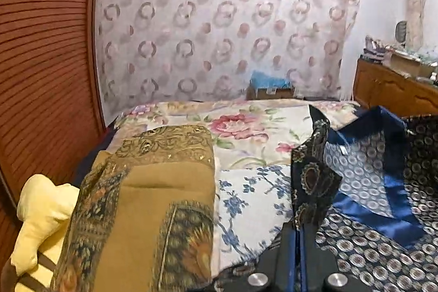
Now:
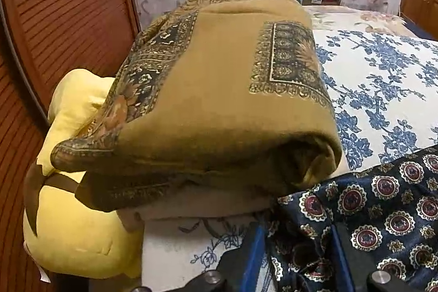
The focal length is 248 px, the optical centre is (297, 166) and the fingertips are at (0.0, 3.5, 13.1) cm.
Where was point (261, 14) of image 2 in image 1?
[169, 190]
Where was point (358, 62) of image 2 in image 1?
[267, 210]
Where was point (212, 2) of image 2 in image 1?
[140, 151]
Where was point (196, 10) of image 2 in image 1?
[123, 171]
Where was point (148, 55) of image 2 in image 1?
[86, 228]
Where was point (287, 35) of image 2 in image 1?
[180, 229]
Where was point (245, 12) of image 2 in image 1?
[157, 187]
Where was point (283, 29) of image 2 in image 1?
[179, 219]
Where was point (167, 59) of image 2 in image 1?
[99, 235]
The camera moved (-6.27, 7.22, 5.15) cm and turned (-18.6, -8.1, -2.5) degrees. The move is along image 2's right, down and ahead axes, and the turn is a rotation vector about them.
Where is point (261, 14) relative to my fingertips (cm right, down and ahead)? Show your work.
Same point in image 1: (169, 190)
Lens distortion: too large to triangulate
Estimated depth ≈ 17.5 cm
Right of the camera ≈ -3.0 cm
Down from the camera ≈ -12.5 cm
From the fingertips = (right, down, depth) − fingertips = (-3.0, -12.5, 17.5) − (0.0, 3.5, 13.1) = (-3.0, -16.0, 4.4) cm
Is that point where the fingertips would close? no
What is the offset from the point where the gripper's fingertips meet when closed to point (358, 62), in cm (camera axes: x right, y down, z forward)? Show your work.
Same point in image 1: (267, 210)
Lens distortion: too large to triangulate
Estimated depth ≈ 25.2 cm
Right of the camera ≈ 6.8 cm
Down from the camera ≈ -11.6 cm
From the fingertips = (right, down, depth) − fingertips = (6.8, -11.6, 25.2) − (0.0, 3.5, 13.1) = (6.8, -15.1, 12.1) cm
Is that point where the fingertips would close? no
